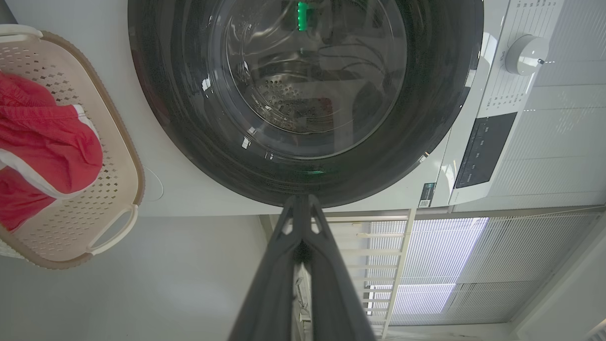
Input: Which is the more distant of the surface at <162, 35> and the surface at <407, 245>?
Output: surface at <407, 245>
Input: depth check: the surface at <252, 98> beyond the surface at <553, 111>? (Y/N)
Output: N.
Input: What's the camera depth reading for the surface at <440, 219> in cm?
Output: 175
